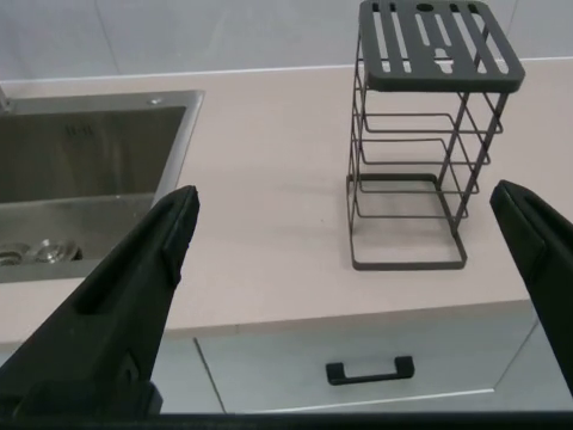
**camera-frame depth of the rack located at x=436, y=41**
289 millimeters

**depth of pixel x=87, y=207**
738 millimeters

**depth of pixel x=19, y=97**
745 millimeters

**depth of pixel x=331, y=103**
660 millimeters

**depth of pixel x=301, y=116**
629 millimeters

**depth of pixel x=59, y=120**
684 millimeters

